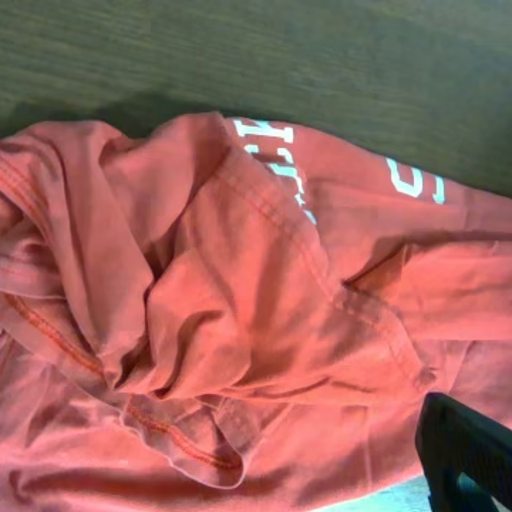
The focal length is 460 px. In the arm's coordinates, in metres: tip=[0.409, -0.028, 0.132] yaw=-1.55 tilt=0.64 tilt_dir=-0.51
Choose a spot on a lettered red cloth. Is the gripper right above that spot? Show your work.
Lettered red cloth: pixel (242, 282)
Spot straight below the gripper: (106, 358)
Offset right in the image ~ 0.071 m
Offset up in the image ~ 0.034 m
Image right, in the arm's axes = (cos(yaw), sin(yaw)) = (cos(-1.55), sin(-1.55)) = (0.021, -1.000)
Image up, in the arm's axes = (-sin(yaw), cos(yaw)) = (1.000, 0.021)
Move = offset right * image right + offset up * image up = 0.071 * (0.021, -1.000) + 0.034 * (1.000, 0.021) = (0.035, -0.070) m
Target = tip + move = (0.409, -0.028) + (0.035, -0.070) = (0.444, -0.098) m
Length of the move = sqrt(0.035**2 + (-0.070)**2) = 0.078 m
Lined up (within 0.02 m)? 0.078 >= 0.02, so no
